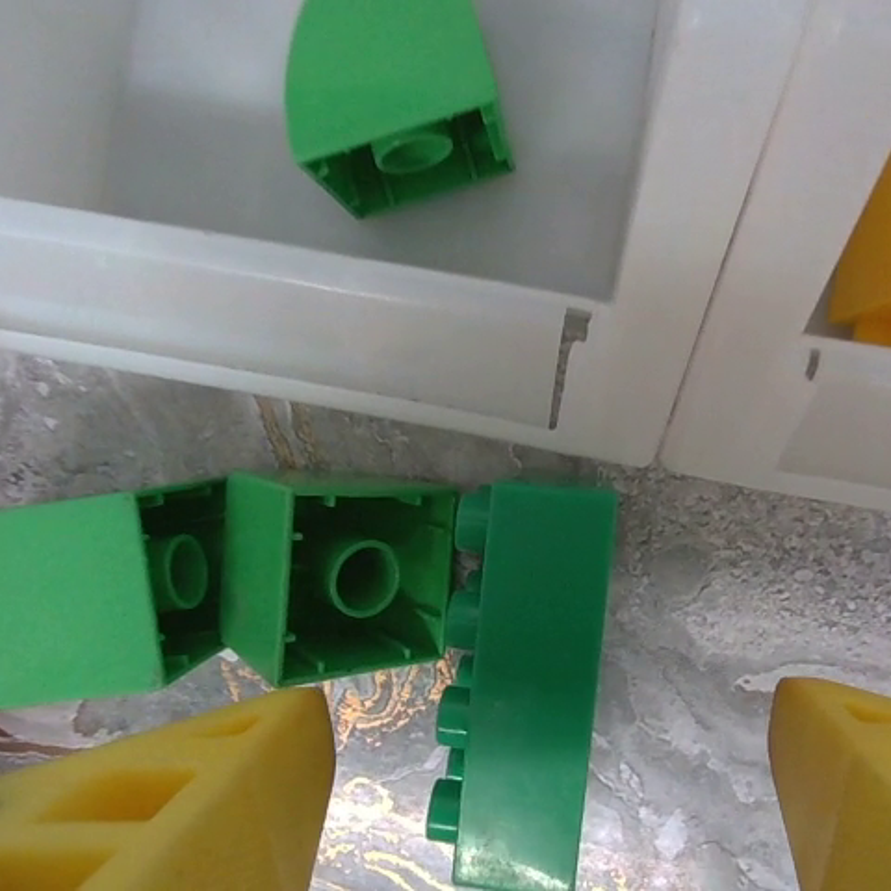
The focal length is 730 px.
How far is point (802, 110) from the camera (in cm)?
6.1
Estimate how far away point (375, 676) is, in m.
0.142
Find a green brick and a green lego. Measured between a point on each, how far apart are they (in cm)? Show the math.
Green brick: at (338, 565), depth: about 11.9 cm
Green lego: at (396, 121), depth: about 10.5 cm
Offset across the image: about 6.8 cm
Depth offset = 11.9 - 10.5 = 1.4 cm
Total distance = sqrt(offset across the image^2 + depth offset^2) = sqrt(6.8^2 + 1.4^2) = 6.9 cm
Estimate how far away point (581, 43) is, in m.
0.133
